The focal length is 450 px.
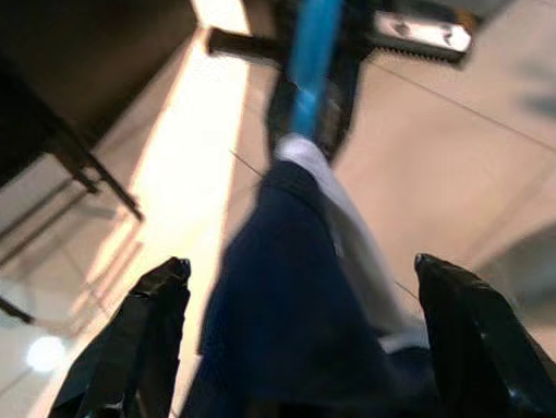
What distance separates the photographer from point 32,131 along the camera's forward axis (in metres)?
0.936

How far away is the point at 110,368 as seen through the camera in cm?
7.1

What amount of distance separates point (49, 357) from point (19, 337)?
9.9cm

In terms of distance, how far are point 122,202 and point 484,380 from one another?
42.13 inches

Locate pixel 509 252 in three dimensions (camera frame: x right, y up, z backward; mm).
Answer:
(224, -42, -430)

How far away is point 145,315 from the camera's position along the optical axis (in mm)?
82

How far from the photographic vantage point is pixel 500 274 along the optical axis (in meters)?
0.427

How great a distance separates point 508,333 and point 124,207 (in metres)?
1.166

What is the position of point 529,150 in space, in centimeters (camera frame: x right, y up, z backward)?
(61.7, 14.5, -108.8)

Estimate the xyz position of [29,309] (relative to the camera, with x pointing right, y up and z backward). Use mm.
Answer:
(-595, -240, -1026)

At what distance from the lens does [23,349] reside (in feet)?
3.210

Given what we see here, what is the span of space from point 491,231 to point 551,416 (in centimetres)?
102.1

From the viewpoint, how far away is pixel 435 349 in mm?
97

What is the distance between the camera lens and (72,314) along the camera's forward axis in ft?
3.313

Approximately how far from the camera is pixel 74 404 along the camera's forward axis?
0.066 metres

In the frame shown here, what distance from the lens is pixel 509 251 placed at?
43.1cm
